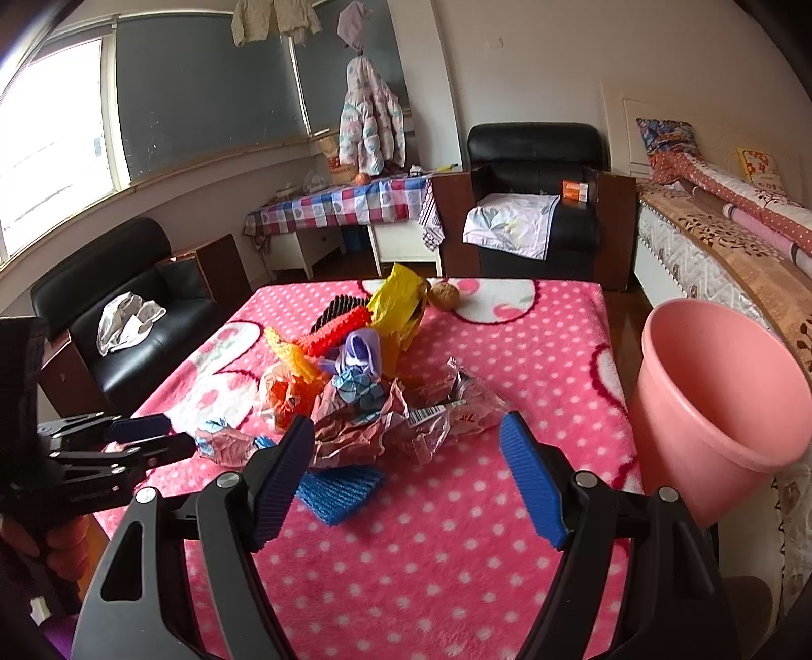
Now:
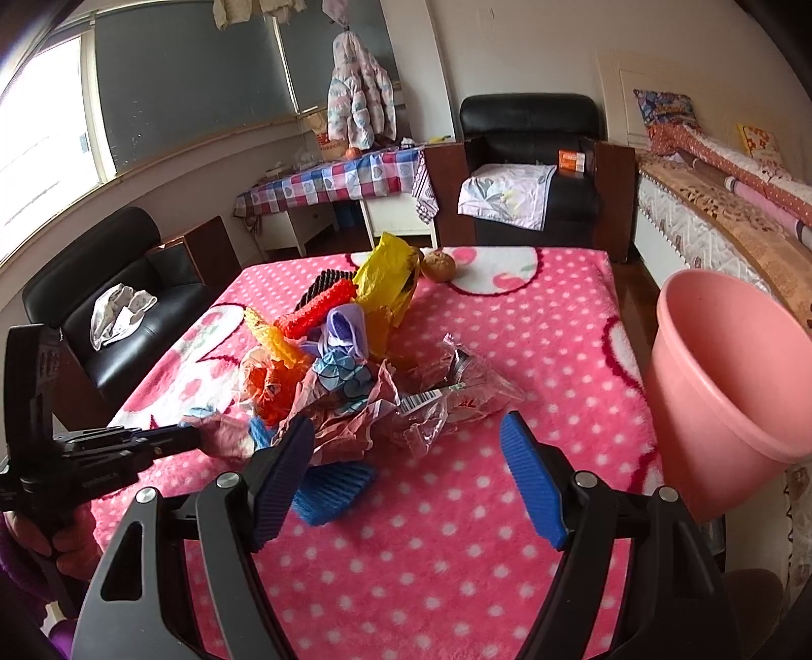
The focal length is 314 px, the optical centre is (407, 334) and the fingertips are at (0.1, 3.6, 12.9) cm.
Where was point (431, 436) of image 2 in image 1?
[435, 446]
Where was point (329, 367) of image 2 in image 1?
[347, 383]
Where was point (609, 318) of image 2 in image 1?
[597, 346]
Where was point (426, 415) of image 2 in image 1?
[431, 426]
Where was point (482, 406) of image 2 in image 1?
[480, 421]
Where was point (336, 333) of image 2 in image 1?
[354, 354]
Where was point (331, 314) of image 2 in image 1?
[350, 337]
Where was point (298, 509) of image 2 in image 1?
[313, 507]
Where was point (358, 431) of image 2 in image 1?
[371, 438]
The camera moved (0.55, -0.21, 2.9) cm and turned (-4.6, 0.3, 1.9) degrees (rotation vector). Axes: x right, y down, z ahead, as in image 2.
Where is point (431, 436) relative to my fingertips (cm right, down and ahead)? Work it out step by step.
Same point in image 1: (435, 446)
Lens distortion: too large to triangulate
Estimated depth ≈ 16.9 cm
Right of the camera ≈ 1.4 cm
Down from the camera ≈ 5.7 cm
Offset = (right, down, depth) - fingertips = (1.4, 5.7, 16.9) - (0.1, 3.6, 12.9) = (1.3, 2.1, 4.0) cm
Between the fingers? no
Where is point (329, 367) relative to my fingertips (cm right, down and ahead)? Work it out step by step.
Same point in image 1: (347, 383)
Lens distortion: small
With the camera's turn undone = (347, 383) rotated by (4.6, -0.3, -1.9) degrees = (347, 359)
Shift in x = 347 - 329 = 18 px
Pixels from centre = 347 - 407 = -60 px
Depth = (focal length * move right - pixels from centre * move ahead) / shift = (314 * 0.55 - (-60) * 2.9) / 18 = (172.7 - (-174)) / 18 = 346.7 / 18 = 19.3 cm
Right of the camera = (x - centre x) * depth / focal length = (329 - 407) * 19.3 / 314 = -4.8 cm
Down from the camera = (y - centre y) * depth / focal length = (367 - 334) * 19.3 / 314 = 2.0 cm
Offset = (right, down, depth) - fingertips = (-4.8, 2.0, 19.3) - (0.1, 3.6, 12.9) = (-4.9, -1.6, 6.4) cm
Between the fingers? no
